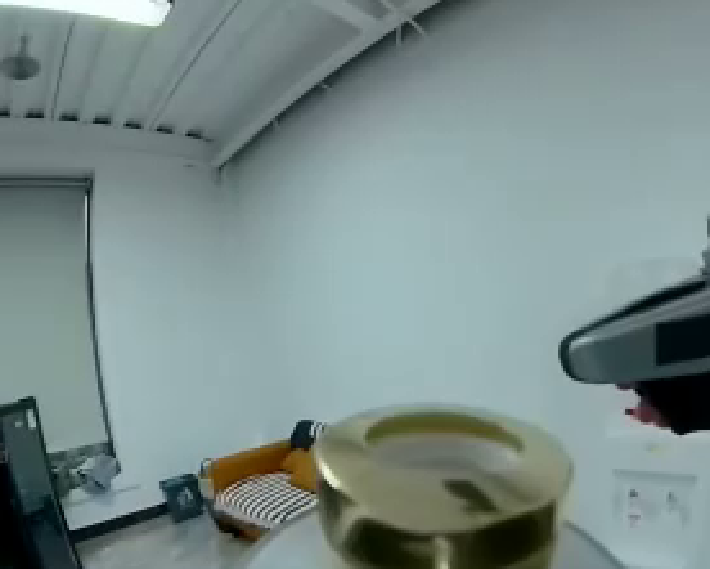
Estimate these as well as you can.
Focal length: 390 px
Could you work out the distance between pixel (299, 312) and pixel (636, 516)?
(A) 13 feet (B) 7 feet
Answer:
(B) 7 feet
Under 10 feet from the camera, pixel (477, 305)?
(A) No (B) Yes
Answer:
(B) Yes
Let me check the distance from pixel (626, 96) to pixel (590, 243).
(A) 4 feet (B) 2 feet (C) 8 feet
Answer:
(B) 2 feet
